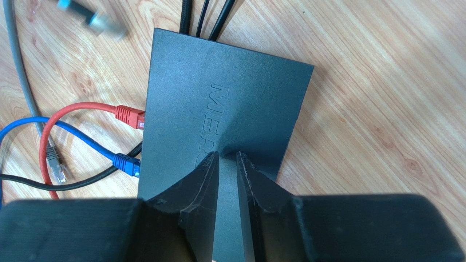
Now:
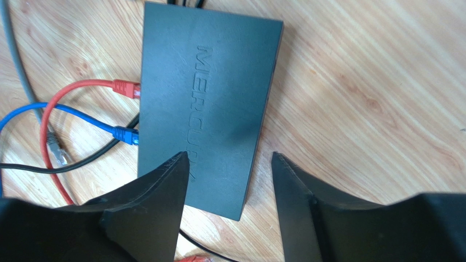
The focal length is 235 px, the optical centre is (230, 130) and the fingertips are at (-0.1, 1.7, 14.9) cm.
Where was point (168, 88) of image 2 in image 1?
[174, 126]
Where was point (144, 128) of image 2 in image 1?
[146, 162]
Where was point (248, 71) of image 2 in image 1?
[268, 118]
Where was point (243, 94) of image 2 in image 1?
[259, 142]
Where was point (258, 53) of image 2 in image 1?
[281, 100]
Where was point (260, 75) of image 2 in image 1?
[282, 123]
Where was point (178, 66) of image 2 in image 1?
[188, 103]
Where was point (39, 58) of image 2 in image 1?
[43, 69]
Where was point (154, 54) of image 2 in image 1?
[161, 87]
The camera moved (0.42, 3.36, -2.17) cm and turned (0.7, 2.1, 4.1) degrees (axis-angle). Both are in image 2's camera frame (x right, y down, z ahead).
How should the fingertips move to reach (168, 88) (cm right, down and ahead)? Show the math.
Same point in image 1: (174, 126)
Lens distortion: small
With the camera's turn undone = (174, 126) rotated by (-0.7, -2.1, -4.1) degrees = (165, 133)
Shift in y = 133 − 88 = 45 px
Pixels from centre = 133 − 130 = 3 px
Depth = (focal length × move down − pixels from centre × move ahead) / shift = (235 × 3.36 − 3 × (-2.17)) / 45 = (789.6 − (-6.51)) / 45 = 796.11 / 45 = 17.7 cm
Right of the camera = (x − centre x) × depth / focal length = (168 − 230) × 17.7 / 235 = -4.7 cm
Down from the camera = (y − centre y) × depth / focal length = (88 − 130) × 17.7 / 235 = -3.2 cm
Offset = (right, down, depth) − fingertips = (-4.7, -3.2, 17.7) − (-0.1, 1.7, 14.9) = (-4.6, -4.9, 2.8) cm
Between the fingers? no
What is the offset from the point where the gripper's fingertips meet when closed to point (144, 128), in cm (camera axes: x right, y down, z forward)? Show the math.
Same point in image 1: (146, 162)
Lens distortion: small
With the camera's turn undone = (146, 162) rotated by (-0.7, -2.1, -4.1) degrees = (139, 172)
Shift in y = 172 − 128 = 44 px
Pixels from centre = 172 − 130 = 42 px
Depth = (focal length × move down − pixels from centre × move ahead) / shift = (235 × 3.36 − 42 × (-2.17)) / 44 = (789.6 − (-91.14)) / 44 = 880.74 / 44 = 20.0 cm
Right of the camera = (x − centre x) × depth / focal length = (144 − 230) × 20.0 / 235 = -7.3 cm
Down from the camera = (y − centre y) × depth / focal length = (128 − 130) × 20.0 / 235 = -0.2 cm
Offset = (right, down, depth) − fingertips = (-7.3, -0.2, 20.0) − (-0.1, 1.7, 14.9) = (-7.2, -1.9, 5.1) cm
Between the fingers? no
